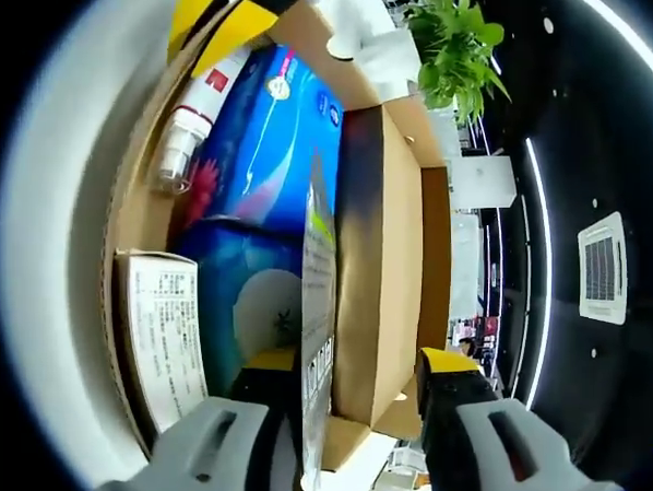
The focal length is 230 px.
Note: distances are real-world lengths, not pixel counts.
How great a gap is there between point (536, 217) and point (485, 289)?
228.9 cm

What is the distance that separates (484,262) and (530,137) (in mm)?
3166

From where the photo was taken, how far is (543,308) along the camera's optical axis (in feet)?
8.398

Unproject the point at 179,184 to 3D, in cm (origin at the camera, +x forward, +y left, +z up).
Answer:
(10.7, 8.4, 3.4)

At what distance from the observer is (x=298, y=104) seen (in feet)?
0.468

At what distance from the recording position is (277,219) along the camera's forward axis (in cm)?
13.0

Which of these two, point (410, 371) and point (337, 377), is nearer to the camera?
point (337, 377)

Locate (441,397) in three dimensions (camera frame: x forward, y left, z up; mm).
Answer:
(59, -38, -53)

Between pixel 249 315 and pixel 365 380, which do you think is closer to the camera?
pixel 249 315

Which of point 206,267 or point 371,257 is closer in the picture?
point 206,267

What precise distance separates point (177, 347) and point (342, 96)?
221 millimetres

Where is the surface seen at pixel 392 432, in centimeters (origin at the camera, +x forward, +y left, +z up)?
(13.9, -4.9, -15.5)

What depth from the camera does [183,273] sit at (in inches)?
2.93

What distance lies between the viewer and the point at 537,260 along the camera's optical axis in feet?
9.425

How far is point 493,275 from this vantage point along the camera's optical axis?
4.365m

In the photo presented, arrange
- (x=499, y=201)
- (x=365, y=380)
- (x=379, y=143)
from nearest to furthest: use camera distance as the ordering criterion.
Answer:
(x=365, y=380) → (x=379, y=143) → (x=499, y=201)

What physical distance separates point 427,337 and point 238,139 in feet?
0.979

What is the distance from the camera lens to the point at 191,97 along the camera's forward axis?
96 mm

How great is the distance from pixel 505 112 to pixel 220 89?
543.7 cm

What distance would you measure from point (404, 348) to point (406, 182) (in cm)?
18.4

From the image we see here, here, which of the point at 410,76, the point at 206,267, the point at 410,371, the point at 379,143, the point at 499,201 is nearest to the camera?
the point at 206,267

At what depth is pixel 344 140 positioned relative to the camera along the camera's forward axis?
0.204 metres

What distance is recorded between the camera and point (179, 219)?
11.7 centimetres
